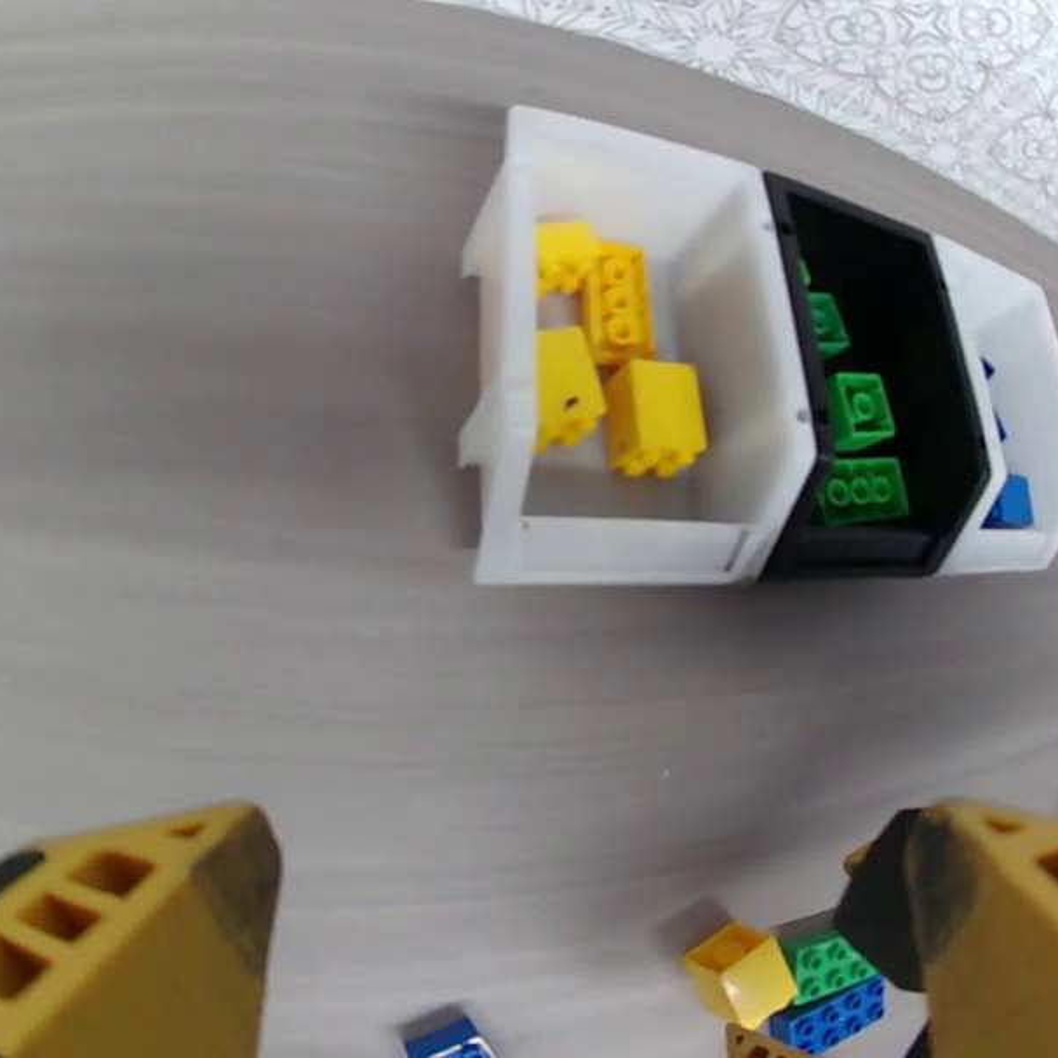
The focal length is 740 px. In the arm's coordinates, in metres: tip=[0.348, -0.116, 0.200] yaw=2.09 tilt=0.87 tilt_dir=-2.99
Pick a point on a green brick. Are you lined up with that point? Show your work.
Green brick: pixel (823, 964)
Spot straight below the gripper: (385, 777)
Gap right in the picture: about 0.198 m
Gap up in the picture: about -0.104 m
Picture right, in the arm's axes = (cos(yaw), sin(yaw)) = (cos(2.09), sin(2.09)) = (-0.496, 0.868)
Picture up, in the arm's axes = (-sin(yaw), cos(yaw)) = (-0.868, -0.496)
Move = gap right * picture right + gap up * picture up = 0.198 * (-0.496, 0.868) + (-0.104) * (-0.868, -0.496) = (-0.008, 0.223) m
Target = tip + move = (0.348, -0.116) + (-0.008, 0.223) = (0.340, 0.107) m
Length of the move = sqrt((-0.008)^2 + 0.223^2) = 0.223 m
Lined up (within 0.02 m)? 0.223 >= 0.02, so no
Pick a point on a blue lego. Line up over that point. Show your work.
Blue lego: pixel (815, 1027)
Spot straight below the gripper: (385, 777)
Gap right in the picture: about 0.193 m
Gap up in the picture: about -0.139 m
Picture right, in the arm's axes = (cos(yaw), sin(yaw)) = (cos(2.09), sin(2.09)) = (-0.496, 0.868)
Picture up, in the arm's axes = (-sin(yaw), cos(yaw)) = (-0.868, -0.496)
Move = gap right * picture right + gap up * picture up = 0.193 * (-0.496, 0.868) + (-0.139) * (-0.868, -0.496) = (0.025, 0.236) m
Target = tip + move = (0.348, -0.116) + (0.025, 0.236) = (0.373, 0.120) m
Length of the move = sqrt(0.025^2 + 0.236^2) = 0.237 m
Lined up already (within 0.02 m)? 0.237 >= 0.02, so no
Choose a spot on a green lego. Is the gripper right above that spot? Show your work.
Green lego: pixel (862, 420)
Spot straight below the gripper: (385, 777)
Gap right in the picture: about 0.207 m
Gap up in the picture: about 0.162 m
Picture right, in the arm's axes = (cos(yaw), sin(yaw)) = (cos(2.09), sin(2.09)) = (-0.496, 0.868)
Picture up, in the arm's axes = (-sin(yaw), cos(yaw)) = (-0.868, -0.496)
Move = gap right * picture right + gap up * picture up = 0.207 * (-0.496, 0.868) + 0.162 * (-0.868, -0.496) = (-0.243, 0.099) m
Target = tip + move = (0.348, -0.116) + (-0.243, 0.099) = (0.105, -0.017) m
Length of the move = sqrt((-0.243)^2 + 0.099^2) = 0.262 m
Lined up (within 0.02 m)? 0.262 >= 0.02, so no
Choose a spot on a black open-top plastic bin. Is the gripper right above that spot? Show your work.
Black open-top plastic bin: pixel (867, 258)
Spot straight below the gripper: (385, 777)
Gap right in the picture: about 0.221 m
Gap up in the picture: about 0.256 m
Picture right, in the arm's axes = (cos(yaw), sin(yaw)) = (cos(2.09), sin(2.09)) = (-0.496, 0.868)
Picture up, in the arm's axes = (-sin(yaw), cos(yaw)) = (-0.868, -0.496)
Move = gap right * picture right + gap up * picture up = 0.221 * (-0.496, 0.868) + 0.256 * (-0.868, -0.496) = (-0.332, 0.065) m
Target = tip + move = (0.348, -0.116) + (-0.332, 0.065) = (0.016, -0.051) m
Length of the move = sqrt((-0.332)^2 + 0.065^2) = 0.338 m
Lined up (within 0.02 m)? 0.338 >= 0.02, so no
